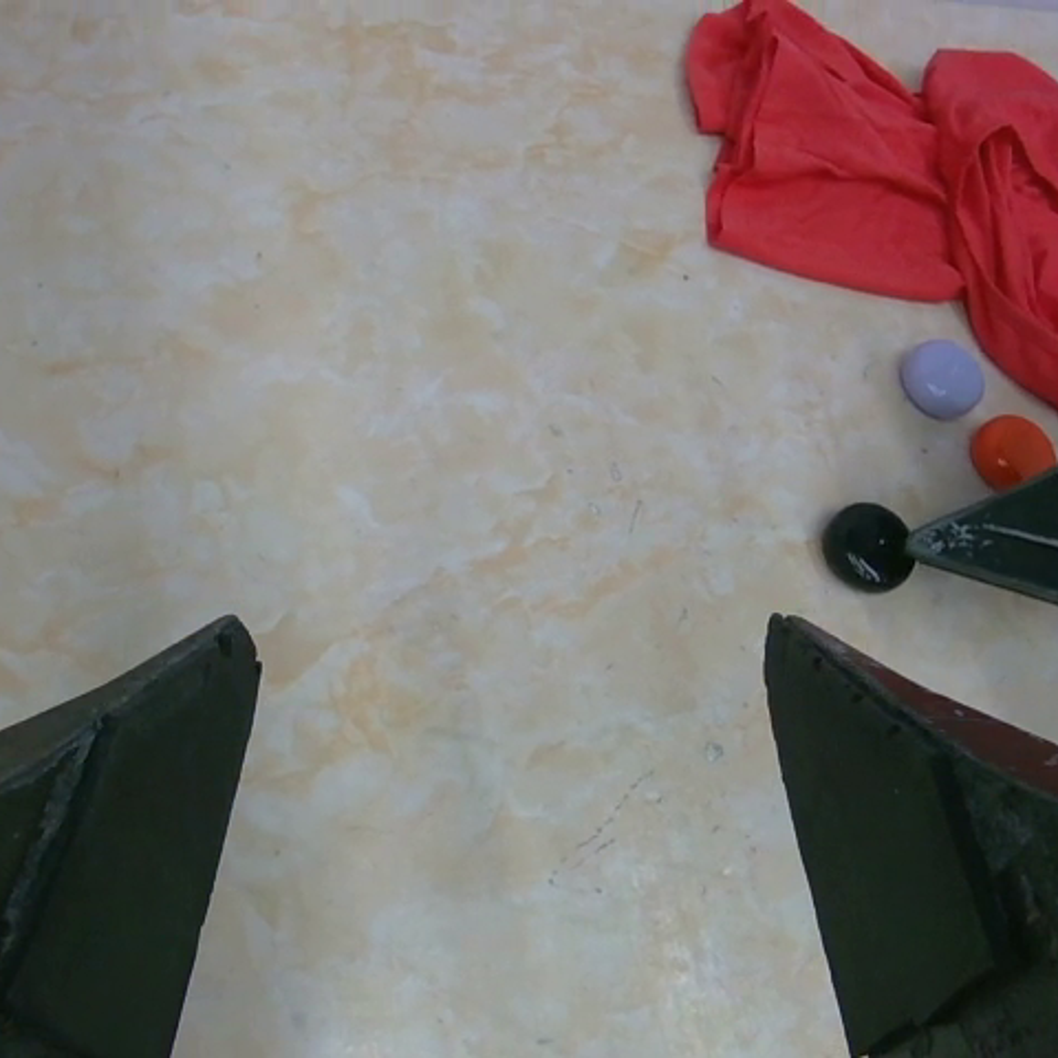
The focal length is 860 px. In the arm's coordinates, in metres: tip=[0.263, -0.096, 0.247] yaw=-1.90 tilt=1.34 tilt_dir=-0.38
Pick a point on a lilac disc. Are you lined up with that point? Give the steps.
Lilac disc: pixel (944, 380)
Going straight down, the gripper lands at: (395, 822)
Error right in the image ≈ 0.301 m
Error up in the image ≈ 0.253 m
Image right, in the arm's axes = (cos(yaw), sin(yaw)) = (cos(-1.90), sin(-1.90)) = (-0.323, -0.946)
Image up, in the arm's axes = (-sin(yaw), cos(yaw)) = (0.946, -0.323)
Move = error right × image right + error up × image up = 0.301 × (-0.323, -0.946) + 0.253 × (0.946, -0.323) = (0.142, -0.366) m
Target = tip + move = (0.263, -0.096) + (0.142, -0.366) = (0.405, -0.462) m
Length of the move = √(0.142² + (-0.366)²) = 0.393 m
Lined up (within 0.02 m)? 0.393 ≥ 0.02, so no
